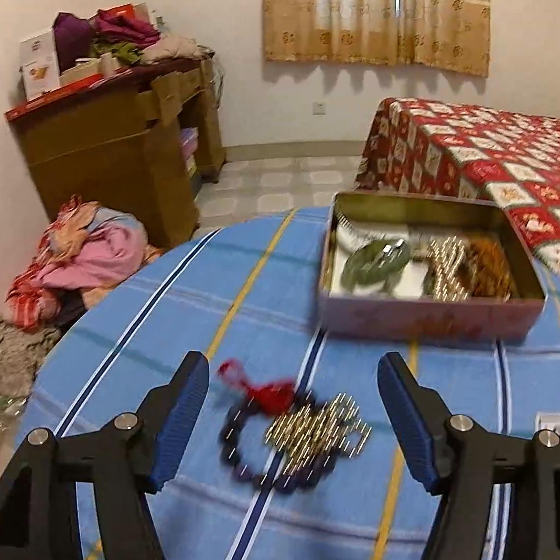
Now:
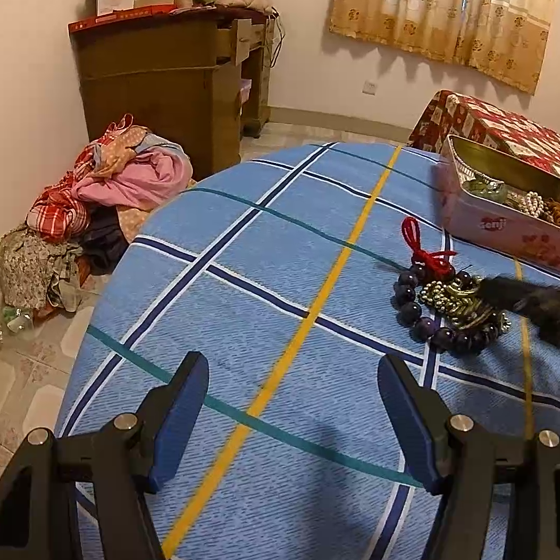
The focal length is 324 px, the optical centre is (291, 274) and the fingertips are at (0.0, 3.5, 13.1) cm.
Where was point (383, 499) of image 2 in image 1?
out of view
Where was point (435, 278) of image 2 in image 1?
[269, 413]
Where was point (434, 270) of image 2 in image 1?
[267, 405]
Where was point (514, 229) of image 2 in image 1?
[401, 316]
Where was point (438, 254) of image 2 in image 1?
[277, 385]
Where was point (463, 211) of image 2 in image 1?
[331, 309]
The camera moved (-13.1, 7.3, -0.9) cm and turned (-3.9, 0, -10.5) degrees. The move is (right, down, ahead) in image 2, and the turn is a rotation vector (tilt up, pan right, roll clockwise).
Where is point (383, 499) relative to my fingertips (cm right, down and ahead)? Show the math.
In image 1: out of view, so can't triangulate
Estimated depth ≈ 11.3 cm
Right of the camera ≈ 4.0 cm
Down from the camera ≈ 10.0 cm
From the fingertips = (right, down, depth) - fingertips = (4.0, 10.0, 11.3) - (0.0, 3.5, 13.1) = (4.0, 6.5, -1.8) cm
Is that point where the fingertips would close? no
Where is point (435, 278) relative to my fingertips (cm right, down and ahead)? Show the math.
In image 1: (269, 413)
Lens distortion: small
Corrected for the turn = (269, 413) rotated by (3.9, 0, 10.5) degrees = (247, 382)
Parallax in x = 247 - 435 = -188 px
Pixels from centre = 247 - 291 = -44 px
Depth = (focal length × move right - pixels from centre × move ahead) / parallax = (324 × (-13.1) - (-44) × (-0.9)) / (-188) = (-4244.4 - 39.6) / (-188) = -4284 / (-188) = 22.8 cm
Right of the camera ≈ 10.9 cm
Down from the camera ≈ 0.3 cm
From the fingertips = (right, down, depth) - fingertips = (10.9, 0.3, 22.8) - (0.0, 3.5, 13.1) = (10.9, -3.2, 9.7) cm
Is that point where the fingertips would close? no
